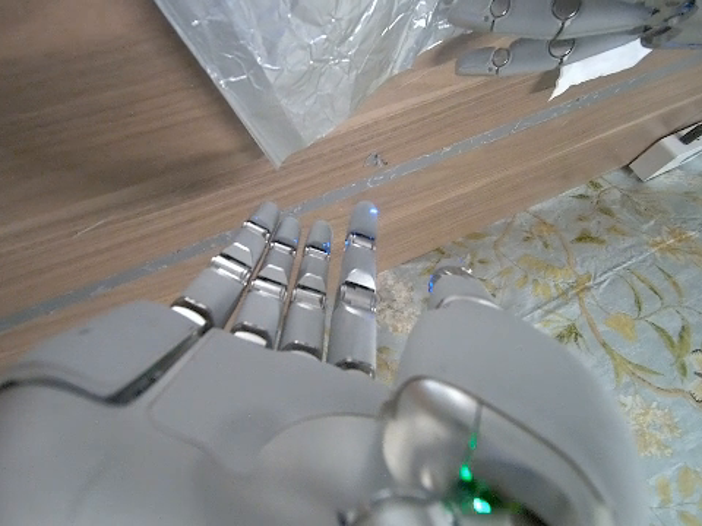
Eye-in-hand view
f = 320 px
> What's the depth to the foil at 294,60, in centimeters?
16.3 centimeters
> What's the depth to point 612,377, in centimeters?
46.2 centimeters
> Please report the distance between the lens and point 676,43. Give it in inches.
7.9 inches
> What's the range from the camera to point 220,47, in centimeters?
14.2 centimeters
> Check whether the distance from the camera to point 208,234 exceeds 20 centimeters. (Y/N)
Y
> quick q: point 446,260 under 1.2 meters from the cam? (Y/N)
Y
